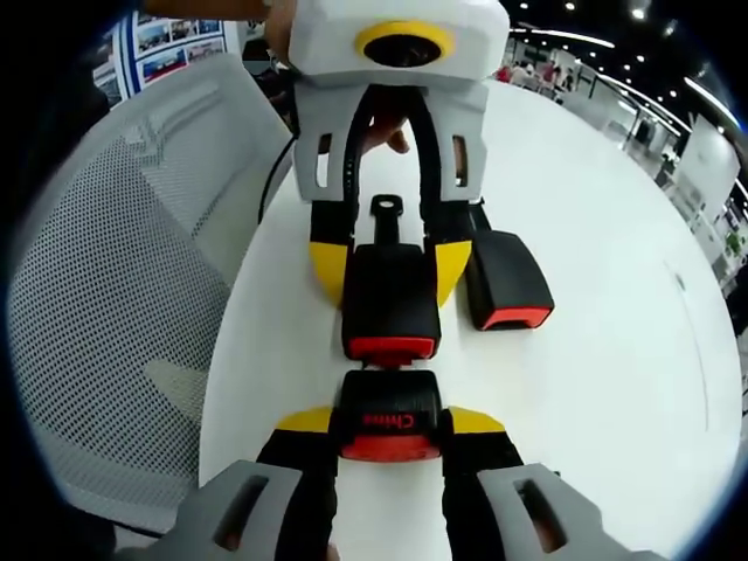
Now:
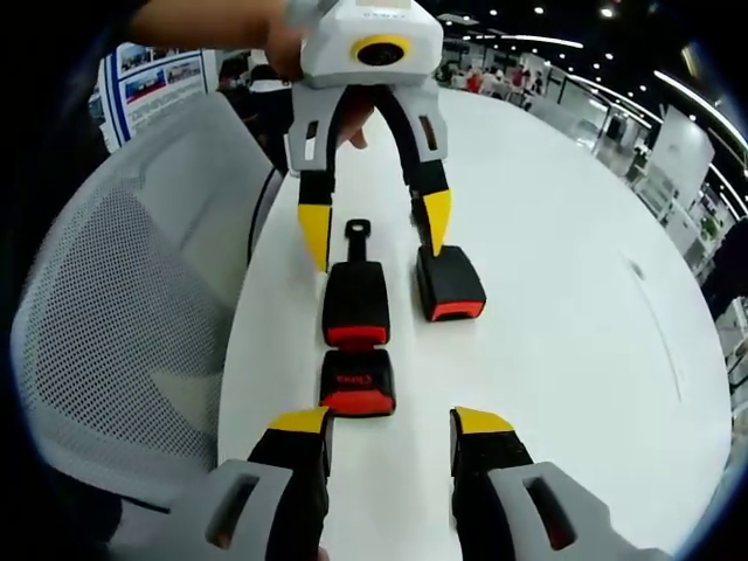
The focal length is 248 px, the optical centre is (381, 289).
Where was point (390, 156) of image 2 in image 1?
hidden
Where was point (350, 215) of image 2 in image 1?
[376, 190]
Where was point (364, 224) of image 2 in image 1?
[394, 201]
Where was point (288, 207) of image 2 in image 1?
hidden
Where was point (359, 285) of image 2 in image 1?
[390, 281]
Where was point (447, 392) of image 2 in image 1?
hidden
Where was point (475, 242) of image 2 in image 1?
[527, 233]
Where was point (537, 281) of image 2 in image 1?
[593, 286]
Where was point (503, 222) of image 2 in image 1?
[554, 214]
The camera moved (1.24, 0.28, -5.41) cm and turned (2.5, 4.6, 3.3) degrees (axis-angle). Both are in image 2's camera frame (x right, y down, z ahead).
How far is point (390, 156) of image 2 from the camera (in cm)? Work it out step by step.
Same point in image 1: hidden, so can't triangulate
Estimated depth ≈ 41.1 cm
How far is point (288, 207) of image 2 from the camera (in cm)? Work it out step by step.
Same point in image 1: hidden, so can't triangulate
Estimated depth ≈ 31.2 cm
